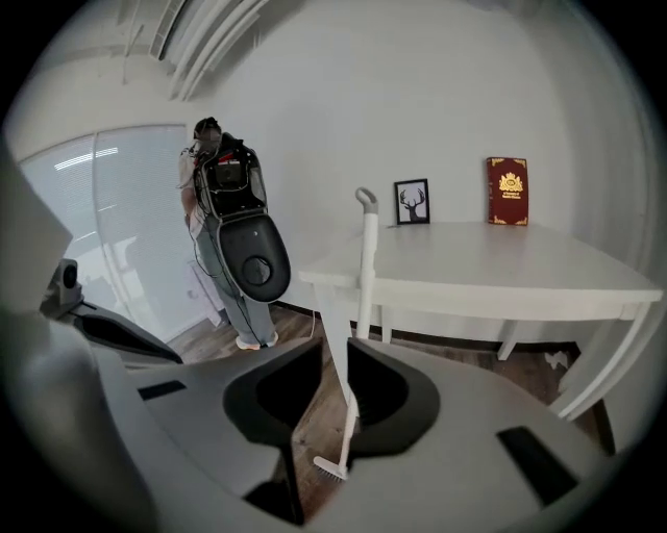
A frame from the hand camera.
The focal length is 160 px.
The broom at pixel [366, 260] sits 21.8 centimeters from the camera.
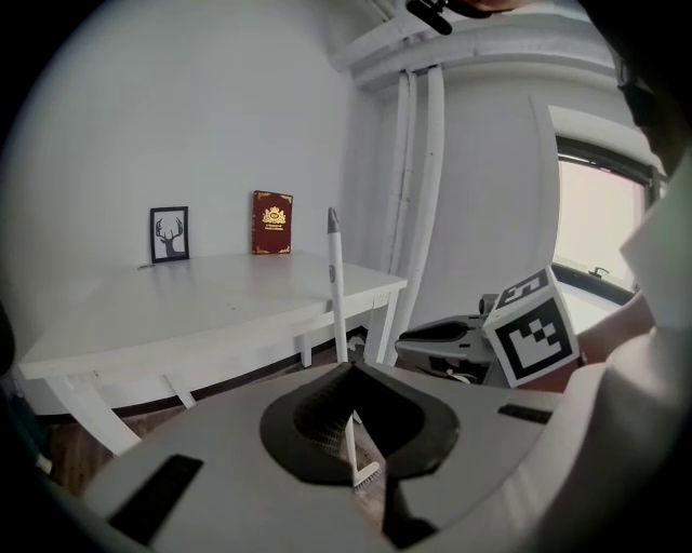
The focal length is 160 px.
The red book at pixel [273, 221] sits 66.3 centimeters from the camera.
